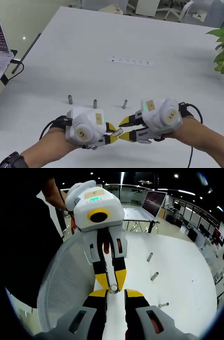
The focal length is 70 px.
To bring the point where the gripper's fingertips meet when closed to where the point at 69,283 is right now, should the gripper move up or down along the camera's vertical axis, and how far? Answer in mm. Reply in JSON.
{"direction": "down", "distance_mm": 40}

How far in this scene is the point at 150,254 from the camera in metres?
0.336

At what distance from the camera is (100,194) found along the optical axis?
6.4 cm

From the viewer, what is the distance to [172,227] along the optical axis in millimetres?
2916

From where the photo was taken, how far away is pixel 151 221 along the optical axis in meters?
0.433

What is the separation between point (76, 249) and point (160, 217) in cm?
537.1

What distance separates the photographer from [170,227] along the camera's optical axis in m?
2.861

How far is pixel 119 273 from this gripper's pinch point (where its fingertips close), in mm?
34

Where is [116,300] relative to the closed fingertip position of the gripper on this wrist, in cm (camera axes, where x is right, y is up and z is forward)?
(0.1, -9.8, 12.0)

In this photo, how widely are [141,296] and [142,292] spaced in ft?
0.723

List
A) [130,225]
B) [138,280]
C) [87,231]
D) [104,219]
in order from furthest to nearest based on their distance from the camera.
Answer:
[130,225], [138,280], [87,231], [104,219]

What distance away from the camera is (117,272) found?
0.429 ft

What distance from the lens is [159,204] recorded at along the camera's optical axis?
1.135ft

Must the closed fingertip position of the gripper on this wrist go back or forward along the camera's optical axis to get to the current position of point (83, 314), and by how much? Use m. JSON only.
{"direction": "back", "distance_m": 0.076}

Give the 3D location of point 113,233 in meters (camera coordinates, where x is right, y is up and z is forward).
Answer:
(-0.002, 0.043, 0.128)

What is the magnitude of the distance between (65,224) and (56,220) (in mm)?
752

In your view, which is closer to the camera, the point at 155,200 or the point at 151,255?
the point at 151,255

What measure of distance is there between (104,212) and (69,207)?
0.197ft

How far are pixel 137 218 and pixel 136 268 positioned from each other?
0.349 m

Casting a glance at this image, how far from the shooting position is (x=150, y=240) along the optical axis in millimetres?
505

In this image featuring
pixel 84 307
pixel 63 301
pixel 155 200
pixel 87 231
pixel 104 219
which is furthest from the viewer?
pixel 155 200

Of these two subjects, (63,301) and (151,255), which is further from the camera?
(151,255)

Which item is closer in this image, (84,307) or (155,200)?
(84,307)

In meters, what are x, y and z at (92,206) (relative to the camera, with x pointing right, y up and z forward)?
(-0.025, 0.059, 0.067)

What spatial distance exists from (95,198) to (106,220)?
1.45 inches

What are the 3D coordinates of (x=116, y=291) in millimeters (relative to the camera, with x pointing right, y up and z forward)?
(4, -67, 137)

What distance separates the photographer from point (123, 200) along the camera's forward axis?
457.7 centimetres
